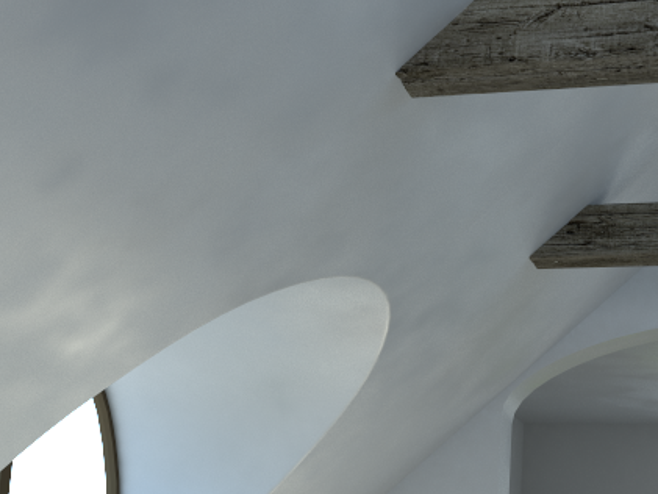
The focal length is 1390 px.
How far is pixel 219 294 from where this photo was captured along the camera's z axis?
4.60m

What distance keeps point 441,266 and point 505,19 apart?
154cm

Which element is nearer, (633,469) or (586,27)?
(586,27)

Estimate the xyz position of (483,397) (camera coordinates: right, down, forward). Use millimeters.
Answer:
(797, 776, 7081)

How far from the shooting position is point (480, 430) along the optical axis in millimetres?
7178

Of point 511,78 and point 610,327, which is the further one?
point 610,327

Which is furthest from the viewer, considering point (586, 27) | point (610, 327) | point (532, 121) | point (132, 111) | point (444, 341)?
point (610, 327)

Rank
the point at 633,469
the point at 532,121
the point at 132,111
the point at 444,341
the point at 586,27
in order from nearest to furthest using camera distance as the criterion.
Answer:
1. the point at 132,111
2. the point at 586,27
3. the point at 532,121
4. the point at 444,341
5. the point at 633,469

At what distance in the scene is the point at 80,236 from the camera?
3888 millimetres

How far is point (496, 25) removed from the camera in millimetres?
4200

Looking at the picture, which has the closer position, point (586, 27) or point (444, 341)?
point (586, 27)

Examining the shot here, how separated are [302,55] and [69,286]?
94 cm

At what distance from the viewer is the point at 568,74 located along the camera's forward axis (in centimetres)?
417

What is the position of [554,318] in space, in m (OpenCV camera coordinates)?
(1.12, 0.35, 6.85)

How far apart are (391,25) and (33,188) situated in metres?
1.15

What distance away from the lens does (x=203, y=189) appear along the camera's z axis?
4.09 metres

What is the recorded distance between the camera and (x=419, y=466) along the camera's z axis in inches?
285

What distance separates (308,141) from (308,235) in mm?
509

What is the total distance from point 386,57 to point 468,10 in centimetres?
30

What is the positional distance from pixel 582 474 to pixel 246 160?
28.3ft

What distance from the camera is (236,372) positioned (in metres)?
6.09

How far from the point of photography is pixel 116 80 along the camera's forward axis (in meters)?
3.51

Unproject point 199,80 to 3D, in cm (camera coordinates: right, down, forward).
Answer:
(-34, -43, 371)
